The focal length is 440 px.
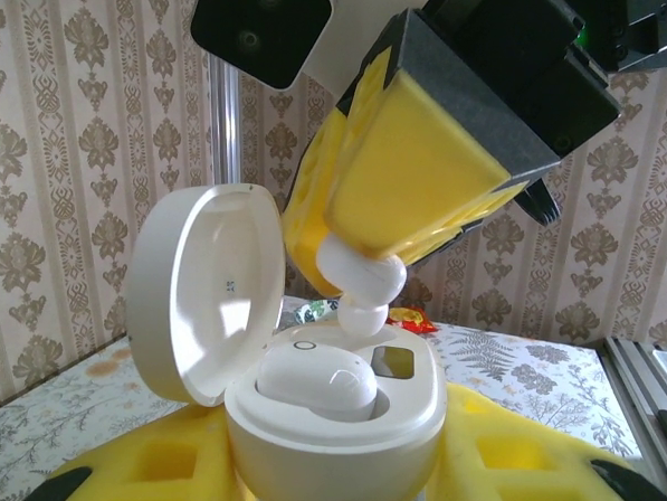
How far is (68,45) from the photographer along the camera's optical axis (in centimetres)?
55.3

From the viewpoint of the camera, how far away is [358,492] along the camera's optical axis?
0.062m

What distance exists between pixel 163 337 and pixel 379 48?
10.2 centimetres

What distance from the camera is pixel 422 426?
6.6 centimetres

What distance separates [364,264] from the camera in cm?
9.5

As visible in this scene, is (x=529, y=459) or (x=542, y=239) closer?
(x=529, y=459)

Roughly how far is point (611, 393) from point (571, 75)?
0.598m

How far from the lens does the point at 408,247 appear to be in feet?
0.315

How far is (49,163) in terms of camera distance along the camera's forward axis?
0.548m

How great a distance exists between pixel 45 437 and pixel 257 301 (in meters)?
0.499

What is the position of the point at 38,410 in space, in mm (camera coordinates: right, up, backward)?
(-346, -188, -502)

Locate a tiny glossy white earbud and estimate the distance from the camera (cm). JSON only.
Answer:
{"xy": [363, 294], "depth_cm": 9.5}

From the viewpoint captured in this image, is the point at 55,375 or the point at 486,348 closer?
the point at 55,375

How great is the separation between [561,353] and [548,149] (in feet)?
2.181

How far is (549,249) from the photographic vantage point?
72.9cm

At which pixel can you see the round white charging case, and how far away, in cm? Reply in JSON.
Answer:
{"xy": [339, 440], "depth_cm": 6.1}

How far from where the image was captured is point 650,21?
0.194m

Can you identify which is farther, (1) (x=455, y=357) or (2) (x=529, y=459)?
(1) (x=455, y=357)

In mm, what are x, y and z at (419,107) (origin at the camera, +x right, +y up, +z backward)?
(18, 30, -92)
